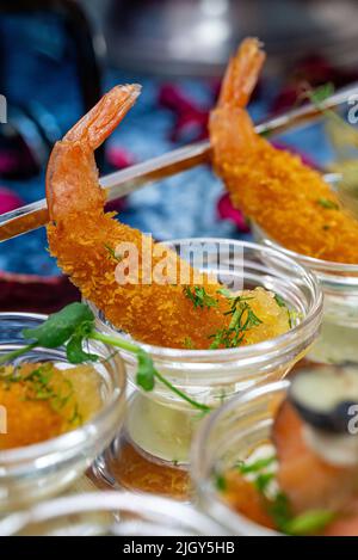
Work out how long the shrimp tail near x=81, y=157 is. In cm, please.
Answer: About 4.2 cm
How long is the glass jar near x=218, y=368 in actual size in cm?
Answer: About 7.9 cm
How long is the glass jar rim near x=250, y=348 in reality in cm?
Answer: About 5.6 cm
Let me know the depth of the glass jar near x=218, y=368. In cm, please.
Answer: About 33.1 cm
the fried breaded shrimp near x=104, y=235, width
In cm, please.
Answer: About 2.3 cm
From the camera, how far is the glass jar rim near x=250, y=348 in cm?
Answer: About 33.3 cm
